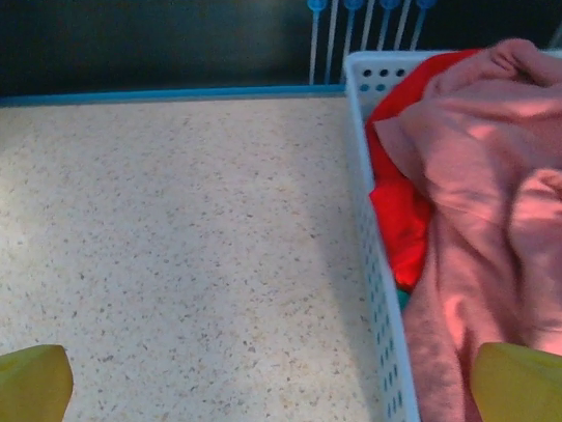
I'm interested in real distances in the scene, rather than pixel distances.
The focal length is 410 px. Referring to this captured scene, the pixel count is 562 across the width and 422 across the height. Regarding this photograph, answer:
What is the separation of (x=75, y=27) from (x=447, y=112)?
383 mm

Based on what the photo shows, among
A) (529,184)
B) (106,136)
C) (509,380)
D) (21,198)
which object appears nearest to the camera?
(509,380)

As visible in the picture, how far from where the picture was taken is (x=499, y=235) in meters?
0.20

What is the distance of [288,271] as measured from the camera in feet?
1.06

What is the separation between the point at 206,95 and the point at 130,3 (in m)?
0.12

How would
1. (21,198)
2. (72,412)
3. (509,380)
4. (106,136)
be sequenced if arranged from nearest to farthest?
1. (509,380)
2. (72,412)
3. (21,198)
4. (106,136)

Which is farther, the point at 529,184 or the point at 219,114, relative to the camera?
the point at 219,114

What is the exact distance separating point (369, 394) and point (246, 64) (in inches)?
14.19

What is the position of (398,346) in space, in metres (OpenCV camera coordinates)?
(0.059, 0.068, 0.205)

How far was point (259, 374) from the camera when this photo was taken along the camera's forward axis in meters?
0.27

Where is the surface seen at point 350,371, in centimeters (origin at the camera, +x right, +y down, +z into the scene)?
(4.7, 10.9, 27.6)

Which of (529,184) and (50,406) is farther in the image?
(529,184)

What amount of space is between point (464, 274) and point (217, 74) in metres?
0.36

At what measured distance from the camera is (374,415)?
26.0 cm

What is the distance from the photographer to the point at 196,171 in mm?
385

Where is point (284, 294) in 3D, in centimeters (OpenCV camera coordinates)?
(0.3, 6.4, 31.0)

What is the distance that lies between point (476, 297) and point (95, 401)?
242 millimetres

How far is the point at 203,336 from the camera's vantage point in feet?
0.95

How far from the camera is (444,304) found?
0.21 meters

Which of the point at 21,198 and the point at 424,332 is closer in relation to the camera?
the point at 424,332

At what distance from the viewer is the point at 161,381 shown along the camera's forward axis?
269 millimetres

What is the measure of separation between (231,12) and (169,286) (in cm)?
28.3

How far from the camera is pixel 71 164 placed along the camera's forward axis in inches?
15.34
